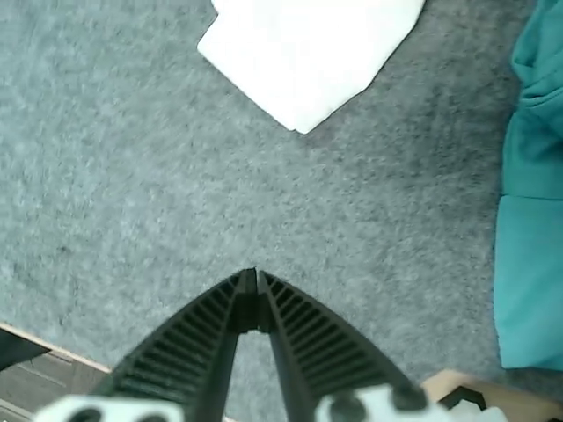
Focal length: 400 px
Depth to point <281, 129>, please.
24.4 centimetres.
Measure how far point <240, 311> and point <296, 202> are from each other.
13.7 centimetres.
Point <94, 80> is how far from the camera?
26.6 centimetres.
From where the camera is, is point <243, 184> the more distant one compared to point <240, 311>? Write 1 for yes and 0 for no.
1
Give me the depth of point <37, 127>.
28.0 centimetres.
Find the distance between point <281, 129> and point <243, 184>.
4.2 centimetres.
